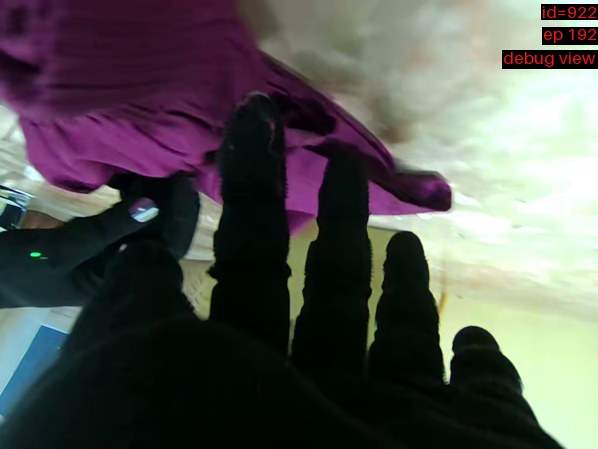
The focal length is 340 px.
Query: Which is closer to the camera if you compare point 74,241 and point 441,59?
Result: point 441,59
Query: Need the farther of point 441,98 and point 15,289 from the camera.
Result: point 15,289
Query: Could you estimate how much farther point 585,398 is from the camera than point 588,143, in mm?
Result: 405
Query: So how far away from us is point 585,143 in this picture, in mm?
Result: 129
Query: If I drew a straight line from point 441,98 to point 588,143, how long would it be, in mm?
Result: 62
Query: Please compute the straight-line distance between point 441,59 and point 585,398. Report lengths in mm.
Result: 688
